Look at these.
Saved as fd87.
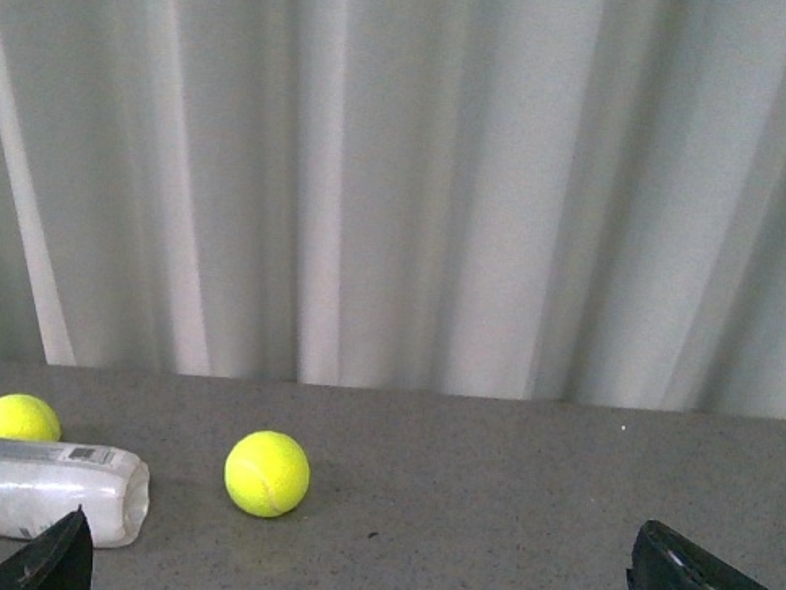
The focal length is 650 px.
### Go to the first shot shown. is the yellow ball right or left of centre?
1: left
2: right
1: left

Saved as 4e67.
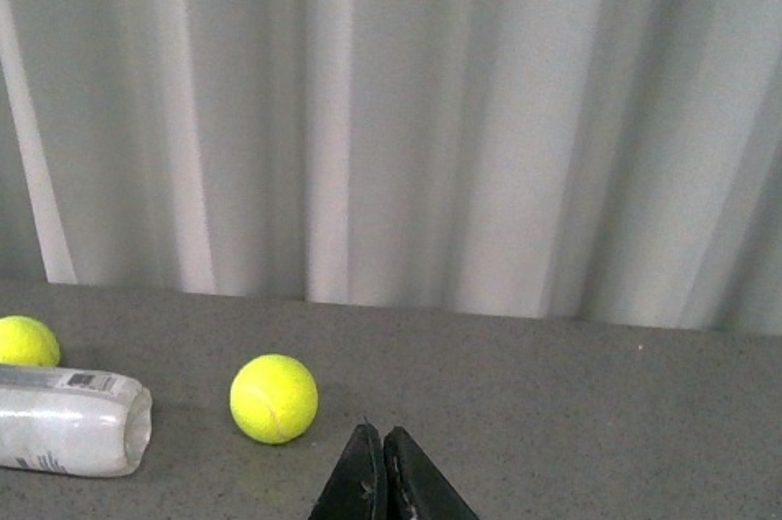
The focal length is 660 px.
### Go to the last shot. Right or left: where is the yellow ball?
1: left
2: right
1: left

